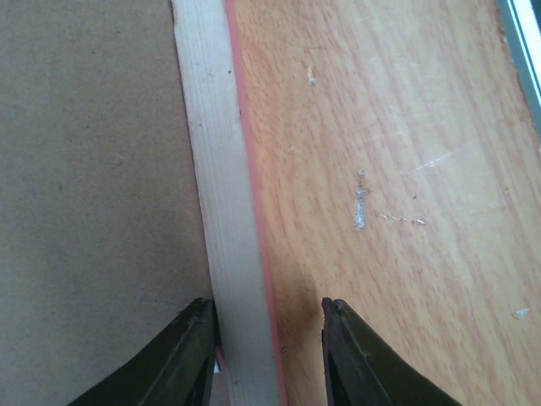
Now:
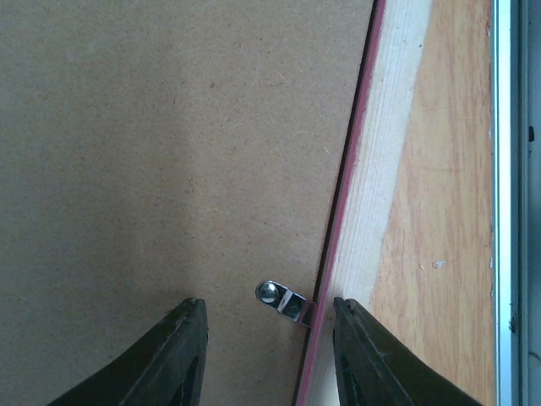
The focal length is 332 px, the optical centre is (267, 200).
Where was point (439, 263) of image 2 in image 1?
[521, 312]
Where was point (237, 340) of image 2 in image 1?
out of view
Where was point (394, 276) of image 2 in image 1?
[470, 338]
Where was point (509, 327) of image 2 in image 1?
out of view
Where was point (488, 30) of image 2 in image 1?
[502, 36]
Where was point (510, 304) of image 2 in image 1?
out of view
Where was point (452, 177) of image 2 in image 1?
[507, 214]
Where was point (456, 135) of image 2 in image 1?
[499, 167]
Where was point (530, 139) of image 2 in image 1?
out of view
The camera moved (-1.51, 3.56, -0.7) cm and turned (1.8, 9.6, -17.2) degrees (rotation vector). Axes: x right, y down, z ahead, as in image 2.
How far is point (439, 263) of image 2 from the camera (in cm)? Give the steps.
Same point in image 1: (521, 312)
Lens distortion: small
With the camera's turn undone = (521, 312) rotated by (-1.8, -9.6, 17.2) degrees = (405, 369)
Parallax in y = 369 - 263 = 106 px
Pixels from centre = 369 - 200 = 169 px
Depth = (focal length · move down - pixels from centre · move ahead) / parallax = (332 · 3.56 - 169 · (-0.7)) / 106 = (1181.92 - (-118.3)) / 106 = 1300.22 / 106 = 12.3 cm
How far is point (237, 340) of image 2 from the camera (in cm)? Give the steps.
Same point in image 1: out of view, so can't triangulate
Depth by eye ≈ 11.5 cm
